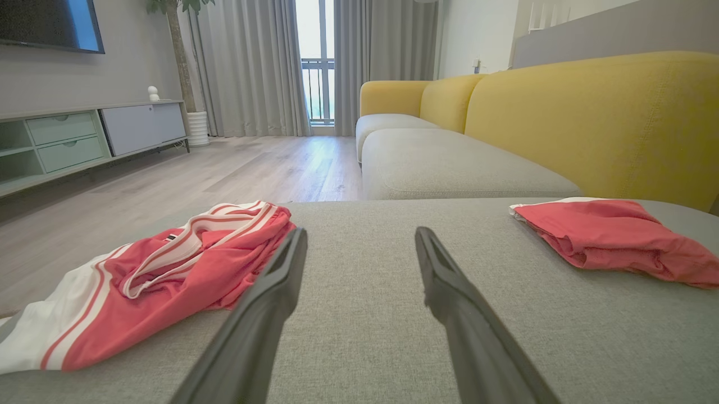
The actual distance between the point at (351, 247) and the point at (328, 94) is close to 377 cm.
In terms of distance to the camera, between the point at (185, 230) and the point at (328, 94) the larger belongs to the point at (328, 94).
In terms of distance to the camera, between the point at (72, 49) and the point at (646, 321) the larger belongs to the point at (72, 49).
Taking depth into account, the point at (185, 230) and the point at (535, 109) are 117 cm apart.
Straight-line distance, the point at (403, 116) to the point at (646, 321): 231 cm.
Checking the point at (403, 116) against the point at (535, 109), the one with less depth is the point at (535, 109).
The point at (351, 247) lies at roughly 34 cm from the camera.
